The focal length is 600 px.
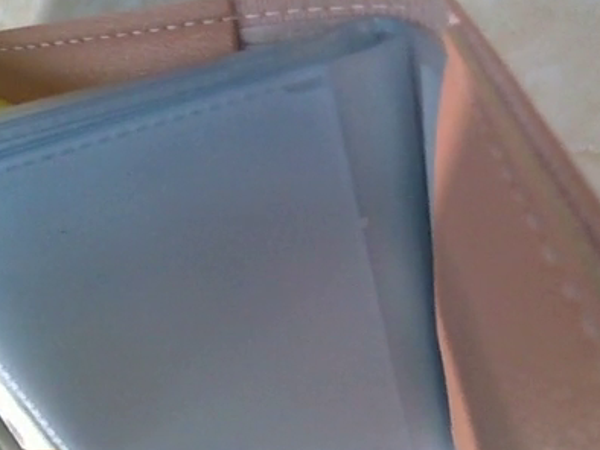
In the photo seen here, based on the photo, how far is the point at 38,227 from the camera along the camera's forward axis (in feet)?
0.25

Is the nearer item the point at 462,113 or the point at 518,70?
the point at 462,113

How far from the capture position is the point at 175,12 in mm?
98

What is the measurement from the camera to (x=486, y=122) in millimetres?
66

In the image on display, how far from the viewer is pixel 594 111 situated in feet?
0.54

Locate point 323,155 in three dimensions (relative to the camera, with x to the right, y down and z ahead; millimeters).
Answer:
(3, -9, 76)

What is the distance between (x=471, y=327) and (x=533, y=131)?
2.7 centimetres

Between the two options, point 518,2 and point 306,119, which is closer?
point 306,119

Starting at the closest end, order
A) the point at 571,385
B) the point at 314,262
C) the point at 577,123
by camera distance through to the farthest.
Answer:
the point at 571,385
the point at 314,262
the point at 577,123

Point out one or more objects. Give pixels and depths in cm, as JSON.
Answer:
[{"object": "card holder", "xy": [188, 327], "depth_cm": 8.6}]

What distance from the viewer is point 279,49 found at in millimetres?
73

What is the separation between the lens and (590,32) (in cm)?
16.7

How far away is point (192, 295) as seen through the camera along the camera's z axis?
0.08 meters

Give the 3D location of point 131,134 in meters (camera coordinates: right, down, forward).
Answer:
(-0.020, -0.011, 0.073)

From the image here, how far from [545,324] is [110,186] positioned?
0.05 metres

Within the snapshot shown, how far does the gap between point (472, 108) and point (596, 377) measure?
32 mm

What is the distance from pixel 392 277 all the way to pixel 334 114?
0.03 meters

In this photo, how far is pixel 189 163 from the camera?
2.96 inches
